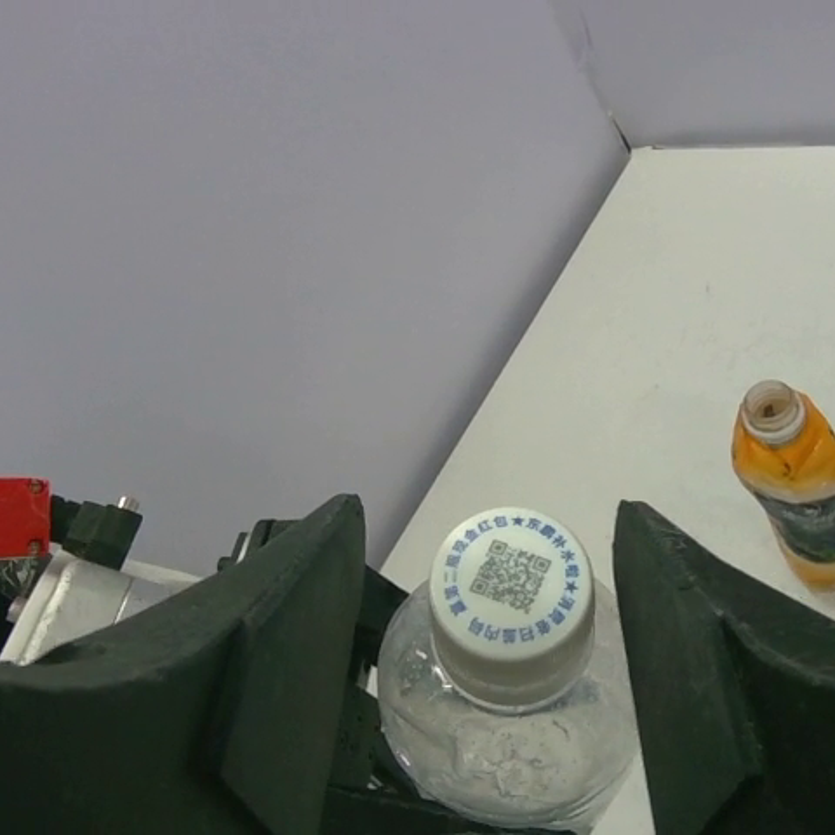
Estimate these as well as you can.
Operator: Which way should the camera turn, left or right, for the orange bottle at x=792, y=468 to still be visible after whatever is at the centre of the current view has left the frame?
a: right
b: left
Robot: a
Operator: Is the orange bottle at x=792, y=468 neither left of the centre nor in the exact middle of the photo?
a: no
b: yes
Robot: b
